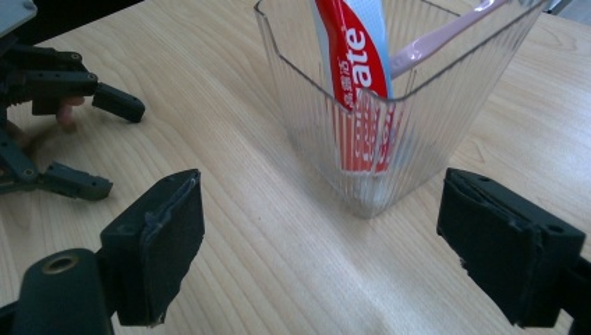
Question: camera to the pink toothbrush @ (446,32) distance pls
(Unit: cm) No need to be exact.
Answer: I'd say 16 cm.

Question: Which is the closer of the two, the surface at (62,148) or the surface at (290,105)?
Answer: the surface at (290,105)

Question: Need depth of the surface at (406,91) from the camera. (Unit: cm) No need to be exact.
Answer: I'd estimate 22 cm.

